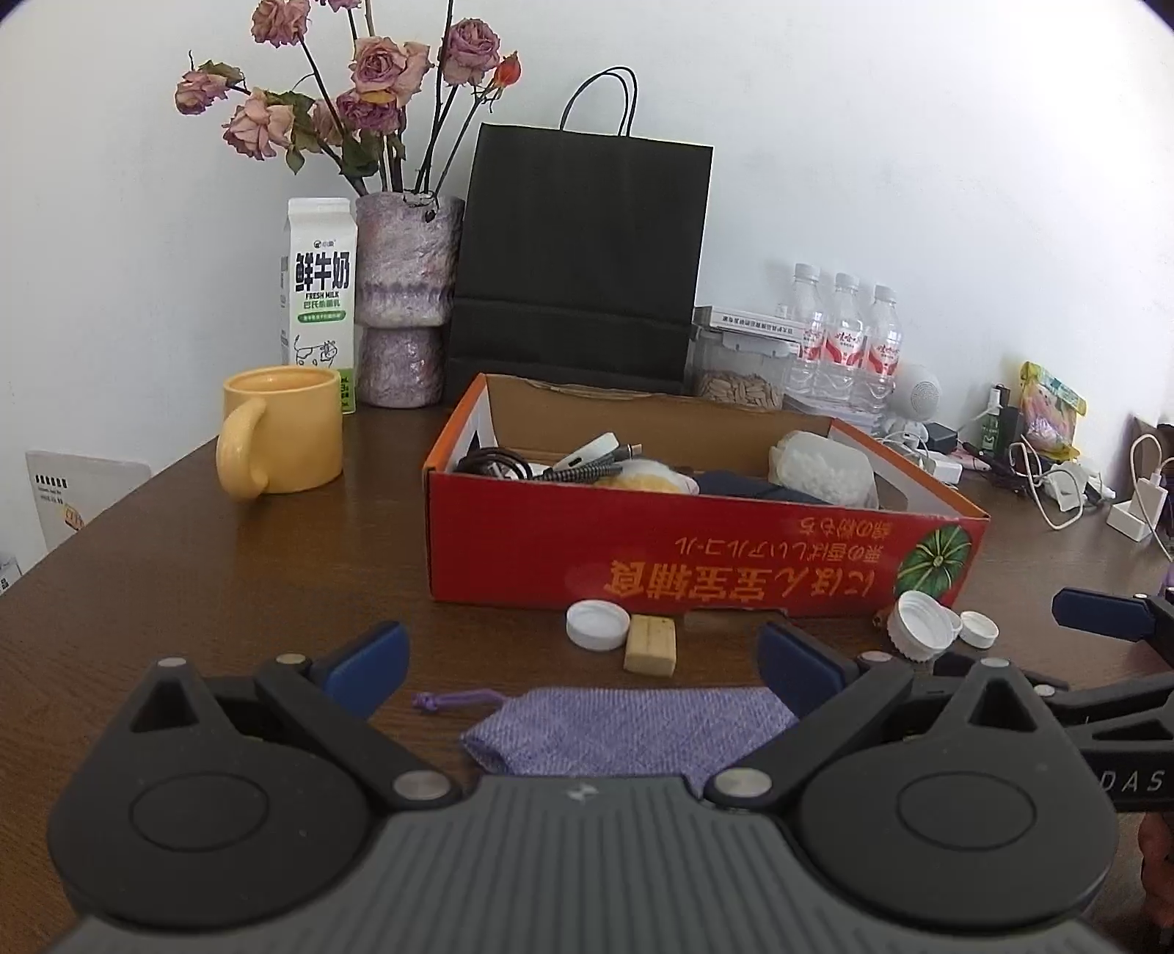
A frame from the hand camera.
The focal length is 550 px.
From where the picture was taken, the red cardboard box is about 25.3 cm away.
The small wooden block and the purple drawstring pouch at pixel column 593, row 733 differ in depth, and the closer of them is the purple drawstring pouch.
From the image, the width of the white cap at pixel column 596, row 624 is estimated at 3.0 cm.
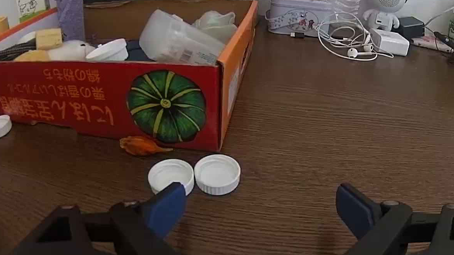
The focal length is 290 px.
From where the picture was taken, the white cap at pixel column 217, row 172 is about 18.4 cm away.
